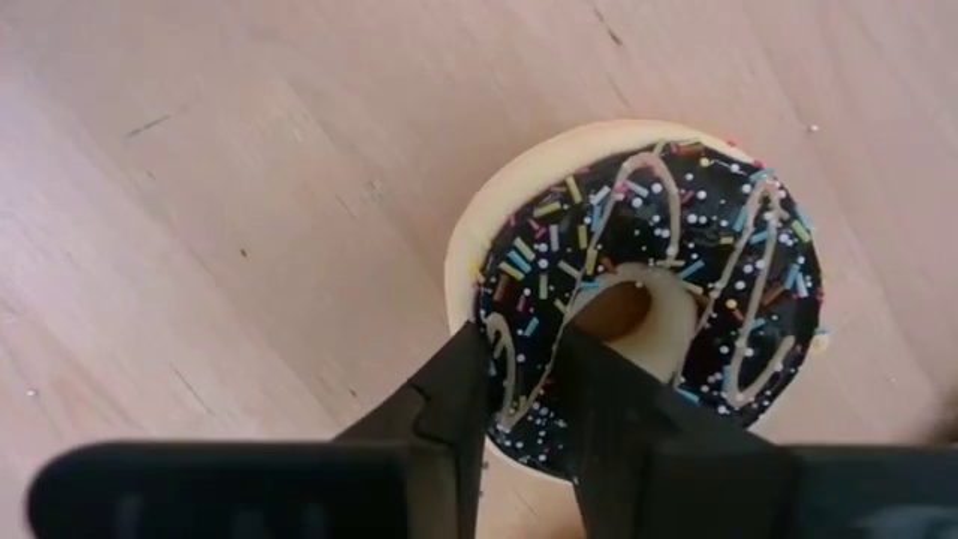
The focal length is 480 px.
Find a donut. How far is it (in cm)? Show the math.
Position in the image: (636, 202)
Edges: (482, 330), (811, 233)
Size in the image = √((811 − 482)² + (330 − 233)²) = 343 px
Physical size ≈ 6.8 cm
Distance = focal length × physical size ÷ size in the image = 480 × 6.8 ÷ 343 = 9.5 cm
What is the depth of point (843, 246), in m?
0.121
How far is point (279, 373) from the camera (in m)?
0.133
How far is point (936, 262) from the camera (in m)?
0.122
